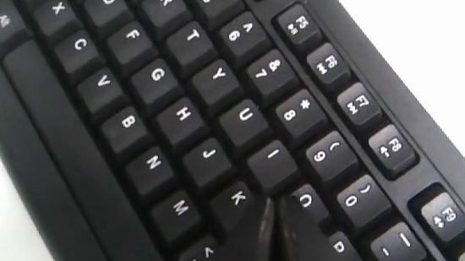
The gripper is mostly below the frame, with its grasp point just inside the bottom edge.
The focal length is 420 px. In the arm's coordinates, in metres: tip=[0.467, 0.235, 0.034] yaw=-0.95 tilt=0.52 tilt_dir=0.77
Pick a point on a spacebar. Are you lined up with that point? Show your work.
Spacebar: at (130, 250)
Where the gripper would land: (278, 240)
Gap right in the picture ≈ -0.053 m
Gap up in the picture ≈ -0.005 m
Picture right, in the arm's axes = (cos(yaw), sin(yaw)) = (cos(-0.95), sin(-0.95)) = (0.582, -0.813)
Picture up, in the arm's axes = (-sin(yaw), cos(yaw)) = (0.813, 0.582)
Move = gap right * picture right + gap up * picture up = -0.053 * (0.582, -0.813) + (-0.005) * (0.813, 0.582) = (-0.035, 0.040) m
Goal = tip + move = (0.467, 0.235) + (-0.035, 0.040) = (0.432, 0.275) m
Length of the move = sqrt((-0.035)^2 + 0.040^2) = 0.053 m
Lined up (within 0.02 m)? 0.053 >= 0.02, so no
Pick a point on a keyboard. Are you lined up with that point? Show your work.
Keyboard: at (181, 83)
Where the gripper would land: (278, 240)
Gap right in the picture ≈ -0.039 m
Gap up in the picture ≈ 0.057 m
Picture right, in the arm's axes = (cos(yaw), sin(yaw)) = (cos(-0.95), sin(-0.95)) = (0.582, -0.813)
Picture up, in the arm's axes = (-sin(yaw), cos(yaw)) = (0.813, 0.582)
Move = gap right * picture right + gap up * picture up = -0.039 * (0.582, -0.813) + 0.057 * (0.813, 0.582) = (0.024, 0.065) m
Goal = tip + move = (0.467, 0.235) + (0.024, 0.065) = (0.491, 0.300) m
Length of the move = sqrt(0.024^2 + 0.065^2) = 0.069 m
Lined up (within 0.02 m)? 0.069 >= 0.02, so no
